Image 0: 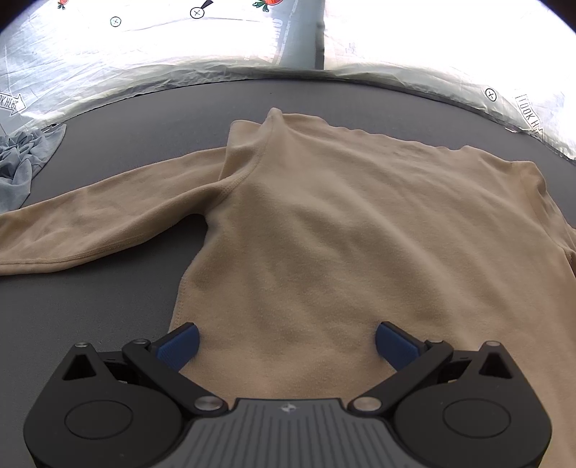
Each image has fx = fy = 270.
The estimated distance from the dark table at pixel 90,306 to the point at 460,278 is 10.8 inches.
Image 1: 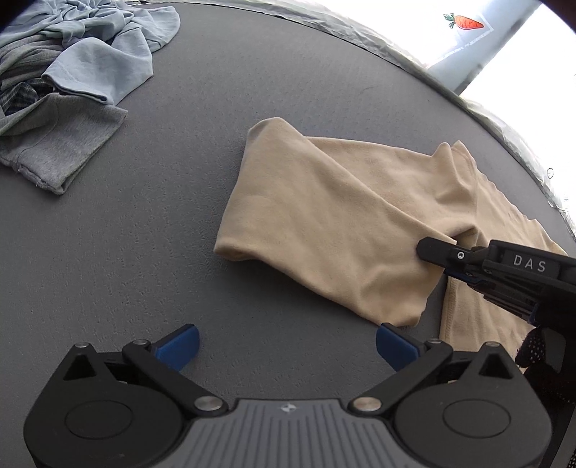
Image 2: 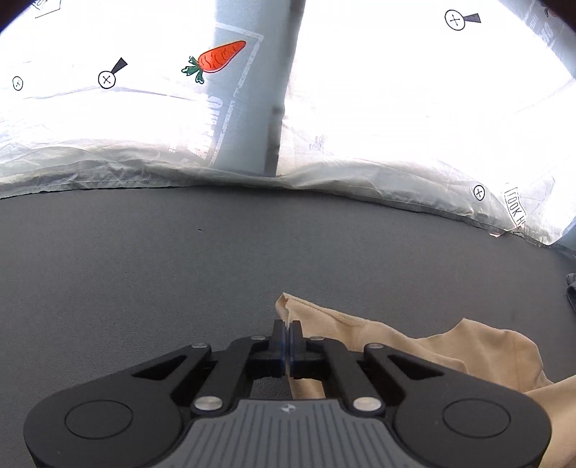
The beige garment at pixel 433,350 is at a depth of 7.8 inches.
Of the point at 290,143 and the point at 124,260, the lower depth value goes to the point at 124,260.
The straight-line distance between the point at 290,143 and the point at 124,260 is 9.1 inches.
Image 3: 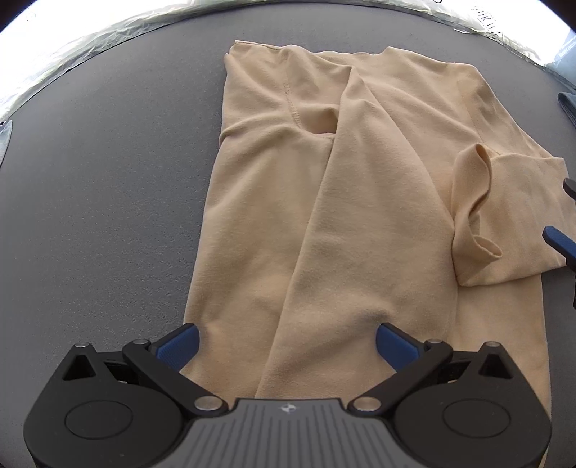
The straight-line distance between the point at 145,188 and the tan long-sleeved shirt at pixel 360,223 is 5.7 inches.
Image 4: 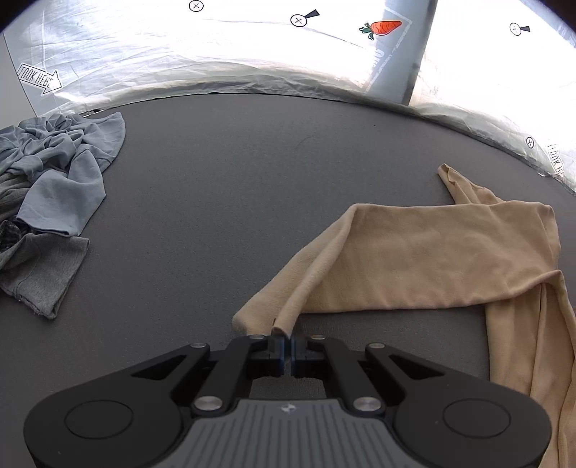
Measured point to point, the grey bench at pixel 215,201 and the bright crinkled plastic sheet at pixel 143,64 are 17.0 inches apart.
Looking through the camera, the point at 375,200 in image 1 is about 7.3 inches away.
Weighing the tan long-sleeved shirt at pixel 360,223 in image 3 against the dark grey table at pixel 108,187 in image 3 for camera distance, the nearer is the tan long-sleeved shirt.
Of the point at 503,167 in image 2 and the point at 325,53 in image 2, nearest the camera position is the point at 325,53 in image 2.
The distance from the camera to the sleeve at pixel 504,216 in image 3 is 5.6 inches.
